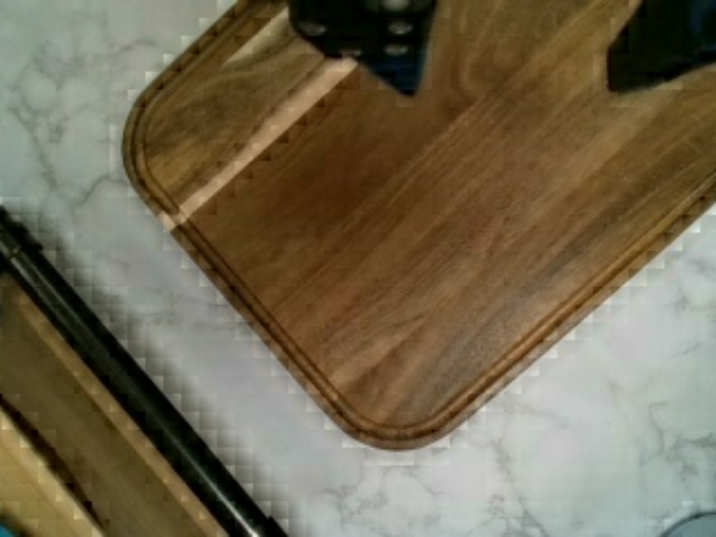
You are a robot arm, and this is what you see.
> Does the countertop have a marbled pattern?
Yes, white with grey veins.
> Checking: how far is the point seen at (119,374) from my camera right now?
~0.389 m.
> i need the depth for the brown tray seen at (455,245)
~0.446 m.
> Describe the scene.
A brown wooden board with rounded corners and a groove along its edge lies on a white, grey-veined marbled surface. Dark gripper fingers reach in from the top. At the lower left is a wooden item with a long black bar along its edge, and part of a rounded greyish object shows at the bottom right corner.
> Would you say the point at (368,191) lies more than 0.66 m from where the camera is? Yes or no?
No.
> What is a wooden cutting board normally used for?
It gives a surface for chopping and slicing food.
> what is distance between the point at (580,381) and the brown tray seen at (455,245)
~0.120 m.
